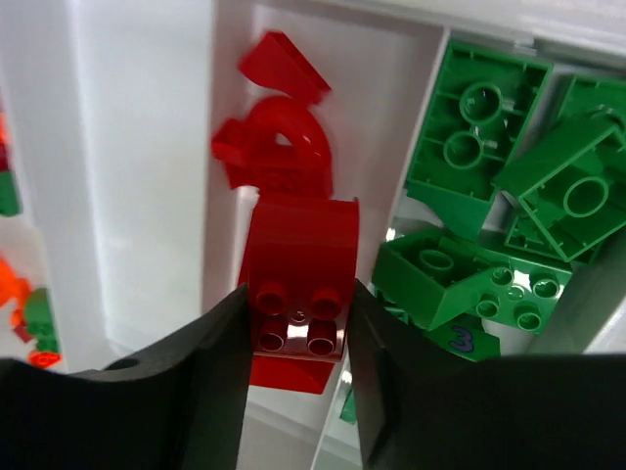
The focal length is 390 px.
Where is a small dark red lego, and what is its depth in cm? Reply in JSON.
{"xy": [275, 64], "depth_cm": 14.9}
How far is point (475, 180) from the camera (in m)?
0.138
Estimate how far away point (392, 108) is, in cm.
15.7
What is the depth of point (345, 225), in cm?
12.3
